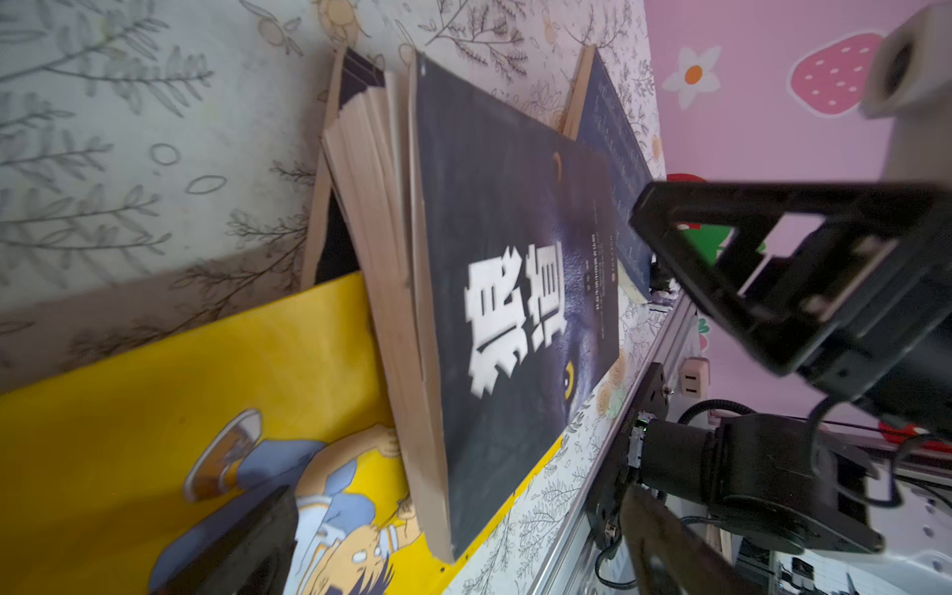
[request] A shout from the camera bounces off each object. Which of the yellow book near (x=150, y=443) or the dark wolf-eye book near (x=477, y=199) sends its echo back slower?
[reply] The dark wolf-eye book
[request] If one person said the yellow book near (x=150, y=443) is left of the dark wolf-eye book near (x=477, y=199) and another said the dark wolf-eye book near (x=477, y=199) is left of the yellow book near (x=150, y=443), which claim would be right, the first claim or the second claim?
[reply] The first claim
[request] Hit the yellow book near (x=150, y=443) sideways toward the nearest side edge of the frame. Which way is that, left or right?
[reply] Left
